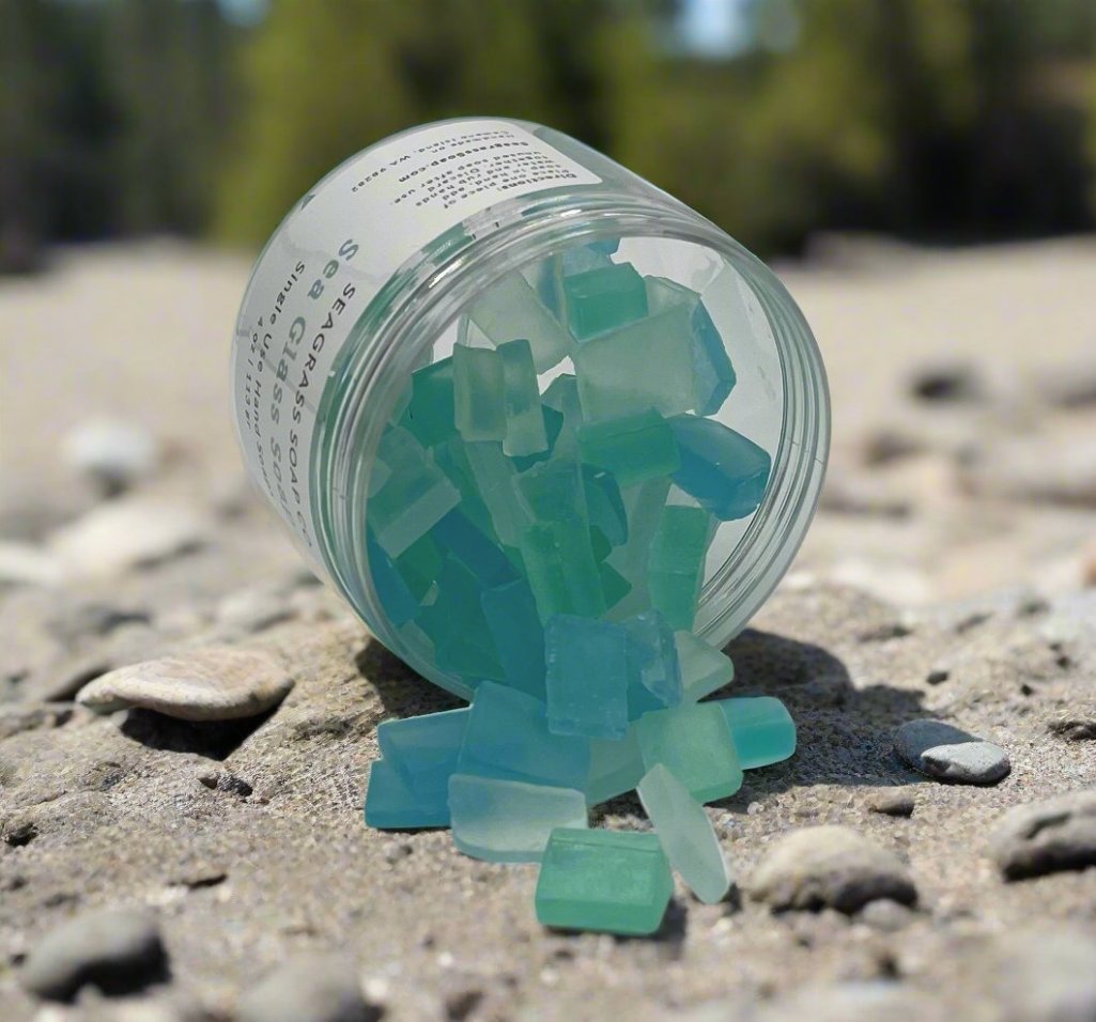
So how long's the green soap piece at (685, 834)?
0.018 m
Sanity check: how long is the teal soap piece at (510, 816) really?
0.016 m
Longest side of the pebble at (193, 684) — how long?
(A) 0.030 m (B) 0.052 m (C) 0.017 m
A
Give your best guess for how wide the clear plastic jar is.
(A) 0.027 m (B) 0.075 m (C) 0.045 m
B
